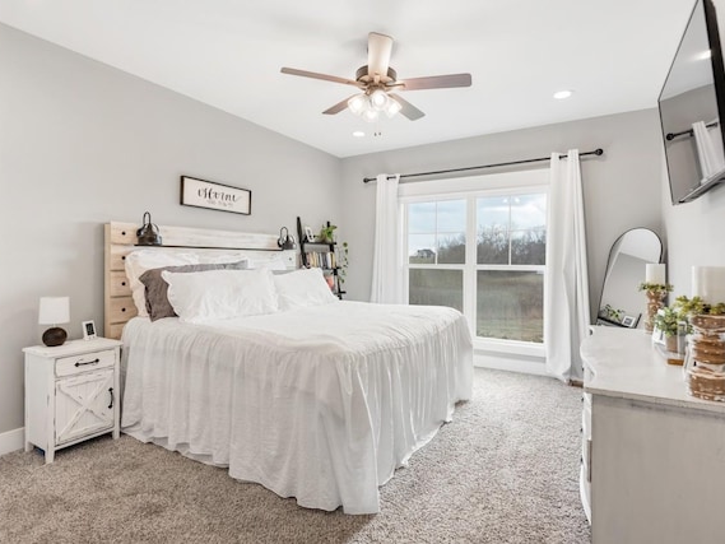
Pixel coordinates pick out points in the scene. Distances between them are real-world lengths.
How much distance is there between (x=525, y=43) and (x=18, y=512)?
3.90m

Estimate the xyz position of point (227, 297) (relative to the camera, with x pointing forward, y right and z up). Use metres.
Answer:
(2.86, -1.00, -0.19)

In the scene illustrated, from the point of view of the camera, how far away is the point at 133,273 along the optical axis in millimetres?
2876

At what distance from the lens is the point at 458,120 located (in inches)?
156

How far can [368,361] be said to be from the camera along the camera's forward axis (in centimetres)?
201

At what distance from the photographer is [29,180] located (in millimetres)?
2500

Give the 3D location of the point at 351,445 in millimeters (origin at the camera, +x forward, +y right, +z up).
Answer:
(1814, -53, -820)

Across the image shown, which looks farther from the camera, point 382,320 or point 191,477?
point 382,320

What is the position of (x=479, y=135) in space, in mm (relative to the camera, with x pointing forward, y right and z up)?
(4456, 1371, 1592)

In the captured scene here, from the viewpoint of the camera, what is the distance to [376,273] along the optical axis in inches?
198

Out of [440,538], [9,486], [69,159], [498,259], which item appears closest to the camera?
[440,538]

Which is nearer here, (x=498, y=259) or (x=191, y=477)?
(x=191, y=477)

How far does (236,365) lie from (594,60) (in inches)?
127

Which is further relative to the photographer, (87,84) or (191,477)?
(87,84)

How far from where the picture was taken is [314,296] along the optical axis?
12.0ft

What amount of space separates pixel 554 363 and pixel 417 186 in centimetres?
259

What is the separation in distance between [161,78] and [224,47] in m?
0.82

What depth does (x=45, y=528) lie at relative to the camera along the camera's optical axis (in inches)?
68.7

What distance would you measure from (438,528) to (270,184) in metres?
3.64

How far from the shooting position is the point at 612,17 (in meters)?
2.28

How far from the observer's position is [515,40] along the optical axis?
99.4 inches

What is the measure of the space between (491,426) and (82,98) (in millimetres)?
3805

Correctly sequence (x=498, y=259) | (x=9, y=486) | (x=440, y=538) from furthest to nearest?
(x=498, y=259), (x=9, y=486), (x=440, y=538)
